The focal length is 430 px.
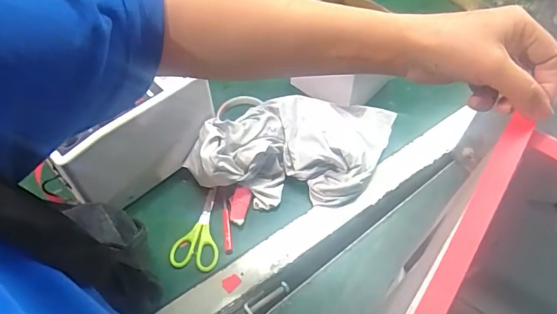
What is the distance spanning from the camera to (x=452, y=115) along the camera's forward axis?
0.678 metres

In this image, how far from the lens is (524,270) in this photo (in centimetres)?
40.4

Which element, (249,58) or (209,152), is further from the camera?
(209,152)

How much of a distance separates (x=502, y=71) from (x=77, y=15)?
0.856 feet

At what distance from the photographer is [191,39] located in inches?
12.04

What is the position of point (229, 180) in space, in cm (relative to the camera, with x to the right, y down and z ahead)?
(-6.6, 3.2, 58.3)

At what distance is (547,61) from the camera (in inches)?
10.65

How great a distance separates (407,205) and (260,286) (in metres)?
0.238

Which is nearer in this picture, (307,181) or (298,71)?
(298,71)

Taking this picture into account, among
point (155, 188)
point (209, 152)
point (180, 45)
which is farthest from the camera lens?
point (155, 188)

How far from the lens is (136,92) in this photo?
311mm

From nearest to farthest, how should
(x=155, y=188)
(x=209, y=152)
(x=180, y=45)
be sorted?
(x=180, y=45) < (x=209, y=152) < (x=155, y=188)

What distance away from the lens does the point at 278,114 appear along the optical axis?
623 millimetres

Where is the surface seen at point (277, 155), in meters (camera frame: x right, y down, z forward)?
(-0.001, -0.003, 0.624)

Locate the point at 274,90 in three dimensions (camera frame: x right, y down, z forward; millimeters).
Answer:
(-6, -111, 712)

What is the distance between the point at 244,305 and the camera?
0.533 m

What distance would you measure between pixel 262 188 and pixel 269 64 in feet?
1.006

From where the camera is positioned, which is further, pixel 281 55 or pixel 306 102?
pixel 306 102

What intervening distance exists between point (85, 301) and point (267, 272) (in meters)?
0.251

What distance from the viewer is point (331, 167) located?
1.975ft

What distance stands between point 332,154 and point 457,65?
325 millimetres

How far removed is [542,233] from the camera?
35.8cm

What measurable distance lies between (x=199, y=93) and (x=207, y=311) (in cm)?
28.7
